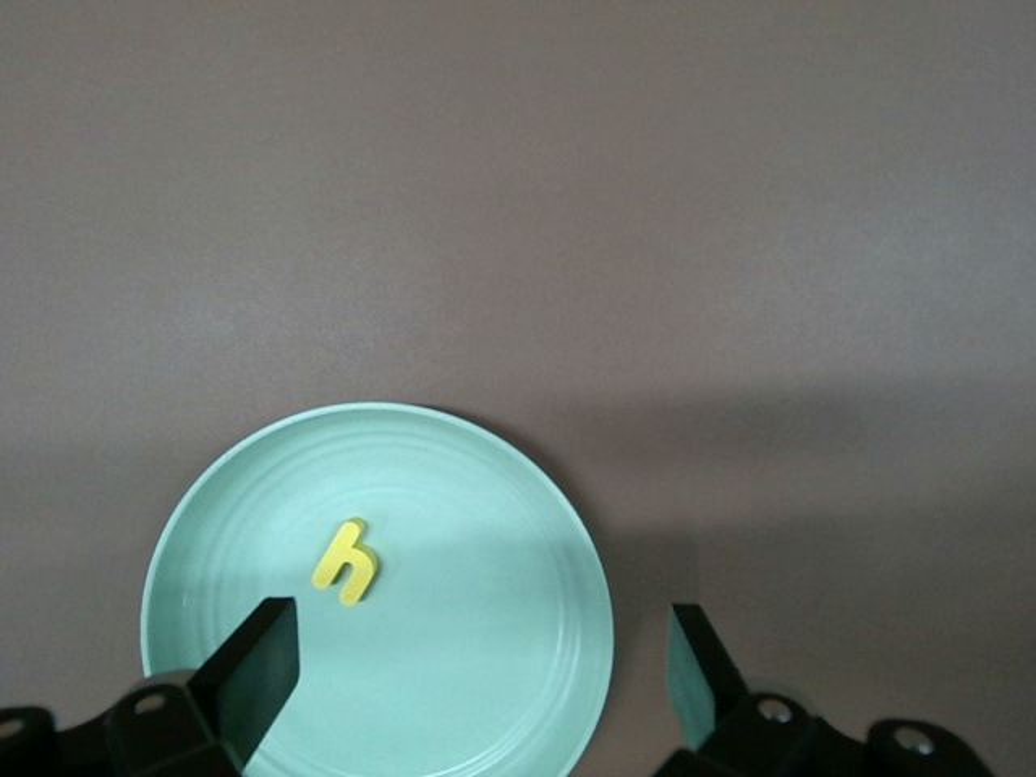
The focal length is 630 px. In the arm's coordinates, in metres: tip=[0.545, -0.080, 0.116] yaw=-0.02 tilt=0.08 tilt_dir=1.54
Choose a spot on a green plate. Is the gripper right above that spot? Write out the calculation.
Green plate: at (486, 615)
Where the gripper would land: (500, 532)
Gap right in the image ≈ -0.006 m
Gap up in the image ≈ -0.039 m
Image right, in the arm's axes = (cos(yaw), sin(yaw)) = (cos(-0.02), sin(-0.02)) = (1.000, -0.020)
Image up, in the arm's axes = (-sin(yaw), cos(yaw)) = (0.020, 1.000)
Move = gap right × image right + gap up × image up = -0.006 × (1.000, -0.020) + (-0.039) × (0.020, 1.000) = (-0.007, -0.039) m
Goal = tip + move = (0.545, -0.080) + (-0.007, -0.039) = (0.538, -0.119) m
Length of the move = √((-0.007)² + (-0.039)²) = 0.040 m
Lined up (within 0.02 m)? 0.040 ≥ 0.02, so no
